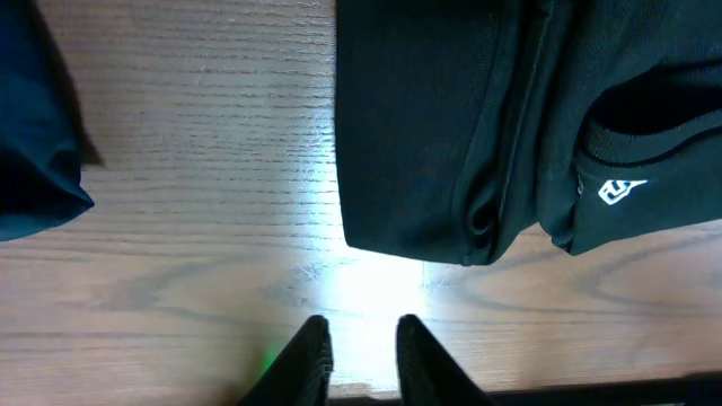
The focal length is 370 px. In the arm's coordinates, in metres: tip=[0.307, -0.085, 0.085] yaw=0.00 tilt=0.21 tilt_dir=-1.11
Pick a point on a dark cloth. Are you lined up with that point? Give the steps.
Dark cloth: pixel (43, 197)
Spot straight below the gripper: (343, 152)
Error right in the picture ≈ -0.117 m
Error up in the picture ≈ 0.002 m
Picture right, in the arm's axes = (cos(yaw), sin(yaw)) = (cos(0.00), sin(0.00)) = (1.000, 0.000)
Picture up, in the arm's axes = (-sin(yaw), cos(yaw)) = (0.000, 1.000)
Move = error right · picture right + error up · picture up = -0.117 · (1.000, 0.000) + 0.002 · (0.000, 1.000) = (-0.117, 0.002) m
Target = tip + move = (0.307, -0.085) + (-0.117, 0.002) = (0.190, -0.083) m
Length of the move = √((-0.117)² + 0.002²) = 0.117 m
Lined up (within 0.02 m)? 0.117 ≥ 0.02, so no
